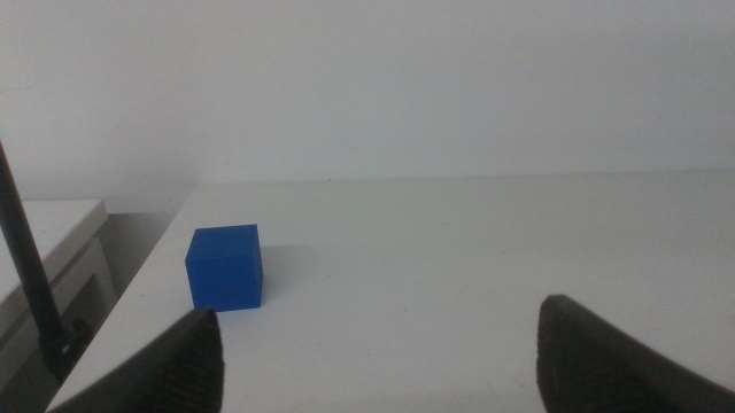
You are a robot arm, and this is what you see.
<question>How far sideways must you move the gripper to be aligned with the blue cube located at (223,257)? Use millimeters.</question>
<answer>Should be 113 mm to the left.</answer>
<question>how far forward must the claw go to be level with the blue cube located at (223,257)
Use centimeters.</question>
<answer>The blue cube located at (223,257) is 25.5 cm ahead.</answer>
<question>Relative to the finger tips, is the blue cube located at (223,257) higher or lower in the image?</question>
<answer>The blue cube located at (223,257) is higher in the image.</answer>
